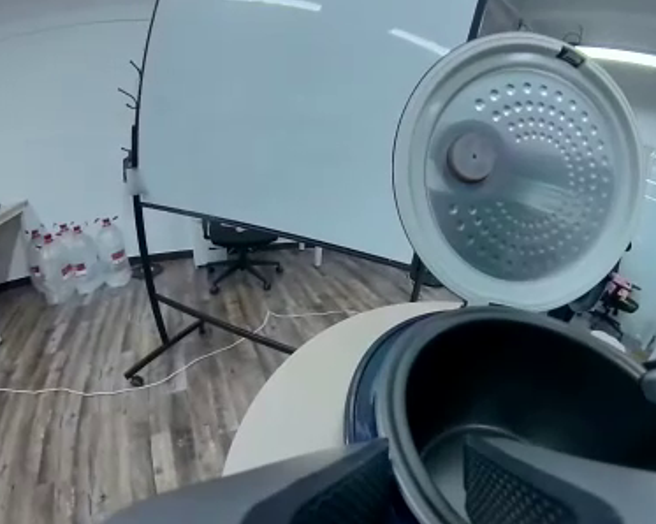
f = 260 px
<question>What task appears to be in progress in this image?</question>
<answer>Handling an open rice cooker</answer>
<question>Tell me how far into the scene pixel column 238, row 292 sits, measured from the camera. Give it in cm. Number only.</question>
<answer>215.7</answer>
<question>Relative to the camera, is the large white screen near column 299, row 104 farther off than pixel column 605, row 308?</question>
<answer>no</answer>
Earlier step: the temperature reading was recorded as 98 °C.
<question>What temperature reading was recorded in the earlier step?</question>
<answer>The recorded temperature reading was 98 °C.</answer>
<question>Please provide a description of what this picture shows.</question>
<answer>A gripper reaches into an open rice cooker on a pale table, with a large whiteboard, an office chair and several large clear bottles in the background.</answer>
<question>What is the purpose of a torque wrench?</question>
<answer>A torque wrench is used to tighten a fastener to a specified torque.</answer>
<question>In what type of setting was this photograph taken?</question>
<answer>An indoor room with wood-look flooring</answer>
